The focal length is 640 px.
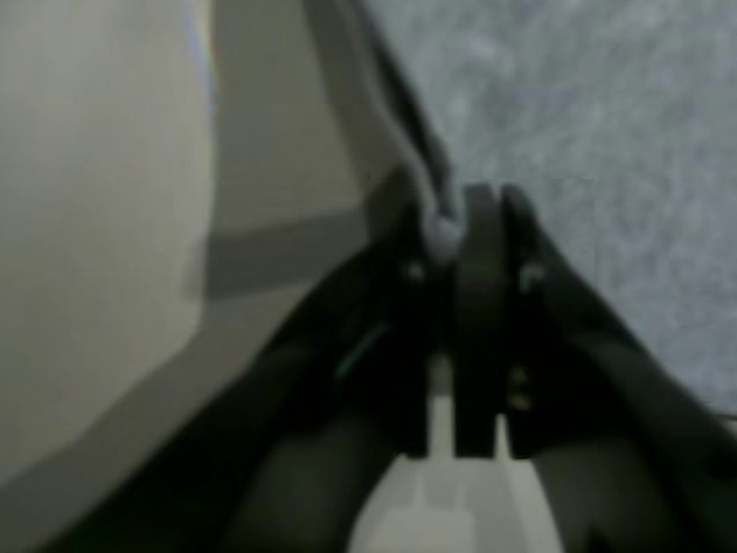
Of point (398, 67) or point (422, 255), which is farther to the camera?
point (398, 67)

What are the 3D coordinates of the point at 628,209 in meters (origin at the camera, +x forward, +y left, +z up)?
(0.163, -0.071, 0.018)

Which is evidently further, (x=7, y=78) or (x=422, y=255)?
(x=7, y=78)

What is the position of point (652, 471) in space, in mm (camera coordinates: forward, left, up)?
(60, -28, -19)

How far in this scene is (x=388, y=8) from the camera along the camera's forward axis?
0.15 m

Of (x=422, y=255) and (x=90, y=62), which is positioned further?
(x=90, y=62)

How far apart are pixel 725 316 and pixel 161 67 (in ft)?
0.52

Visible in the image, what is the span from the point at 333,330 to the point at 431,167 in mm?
79

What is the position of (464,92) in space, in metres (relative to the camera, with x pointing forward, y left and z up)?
(0.154, -0.024, 0.046)

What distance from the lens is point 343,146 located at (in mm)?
148

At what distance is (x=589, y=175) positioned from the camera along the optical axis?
6.33 inches

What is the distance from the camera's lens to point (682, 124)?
16.8 centimetres

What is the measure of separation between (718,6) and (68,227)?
18.2 centimetres

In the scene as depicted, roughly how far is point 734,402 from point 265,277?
130 mm

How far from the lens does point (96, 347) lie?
5.43 inches

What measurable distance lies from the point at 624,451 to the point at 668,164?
0.13 m

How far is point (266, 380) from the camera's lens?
7.6 cm

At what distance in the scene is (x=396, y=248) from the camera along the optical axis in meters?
0.10

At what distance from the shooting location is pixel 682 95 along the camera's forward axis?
168 millimetres

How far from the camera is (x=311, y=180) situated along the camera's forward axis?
146mm

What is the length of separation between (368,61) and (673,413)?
0.11 meters
